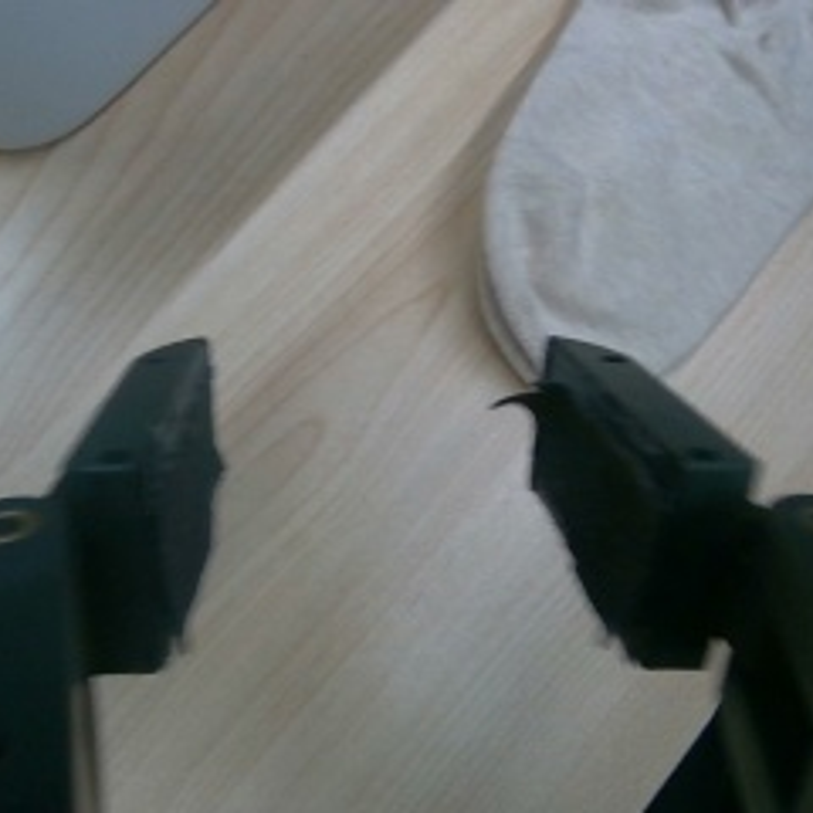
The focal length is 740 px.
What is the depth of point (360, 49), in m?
0.194
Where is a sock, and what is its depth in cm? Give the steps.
Pixel: (692, 116)
Edge pixels: (541, 72), (788, 226)
Apparent size = √((788 - 541)² + (226 - 72)²) = 291 px
True size ≈ 8.4 cm
Distance = focal length × true size / apparent size = 740 × 8.4 / 291 = 21.4 cm
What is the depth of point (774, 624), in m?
0.066
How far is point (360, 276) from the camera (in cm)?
18.9
